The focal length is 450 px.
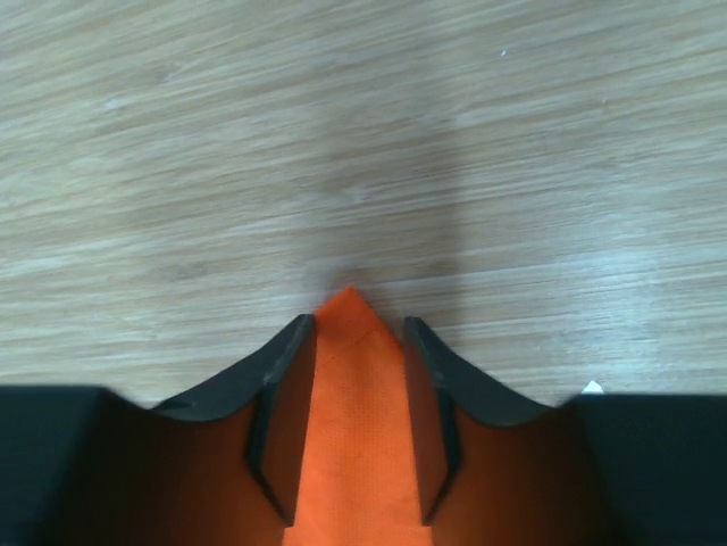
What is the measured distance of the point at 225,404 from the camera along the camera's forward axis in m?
0.073

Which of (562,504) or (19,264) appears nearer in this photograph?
(562,504)

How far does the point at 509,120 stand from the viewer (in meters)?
0.130

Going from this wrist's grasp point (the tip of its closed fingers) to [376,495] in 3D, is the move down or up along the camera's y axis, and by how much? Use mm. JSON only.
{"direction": "down", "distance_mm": 69}

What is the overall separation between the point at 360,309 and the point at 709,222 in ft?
0.351

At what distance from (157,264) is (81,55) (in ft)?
0.253

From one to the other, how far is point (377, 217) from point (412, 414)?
6.3 cm

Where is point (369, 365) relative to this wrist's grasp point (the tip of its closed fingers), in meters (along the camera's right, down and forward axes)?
(0.004, 0.015, 0.009)

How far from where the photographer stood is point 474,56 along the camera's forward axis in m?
0.127

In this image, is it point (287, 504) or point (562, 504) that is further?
point (287, 504)

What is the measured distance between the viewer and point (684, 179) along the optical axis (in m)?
0.124

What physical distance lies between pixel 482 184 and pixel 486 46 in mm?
39

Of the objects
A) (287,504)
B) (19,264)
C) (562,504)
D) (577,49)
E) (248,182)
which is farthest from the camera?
(19,264)

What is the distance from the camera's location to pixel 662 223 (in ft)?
0.419

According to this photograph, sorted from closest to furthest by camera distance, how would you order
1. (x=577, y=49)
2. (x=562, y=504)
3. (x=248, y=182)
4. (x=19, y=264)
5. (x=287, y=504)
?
(x=562, y=504), (x=287, y=504), (x=577, y=49), (x=248, y=182), (x=19, y=264)

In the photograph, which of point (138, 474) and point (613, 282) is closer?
point (138, 474)

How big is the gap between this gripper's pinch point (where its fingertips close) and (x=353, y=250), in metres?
0.025

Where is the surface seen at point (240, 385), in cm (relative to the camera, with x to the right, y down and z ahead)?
(-2.4, 2.2, 8.6)

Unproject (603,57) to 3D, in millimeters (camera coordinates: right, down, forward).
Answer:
(65, -59, 120)

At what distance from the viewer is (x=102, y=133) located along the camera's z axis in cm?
16.1

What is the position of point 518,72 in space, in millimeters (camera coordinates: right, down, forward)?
(44, -57, 126)

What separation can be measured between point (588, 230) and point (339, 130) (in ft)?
0.271

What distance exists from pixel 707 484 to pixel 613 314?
119mm

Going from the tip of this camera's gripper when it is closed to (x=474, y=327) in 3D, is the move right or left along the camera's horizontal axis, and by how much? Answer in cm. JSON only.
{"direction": "right", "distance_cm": 3.9}

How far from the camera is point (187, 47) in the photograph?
14.5 centimetres

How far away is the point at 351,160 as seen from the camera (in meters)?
0.143

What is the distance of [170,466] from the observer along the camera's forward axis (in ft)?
0.157
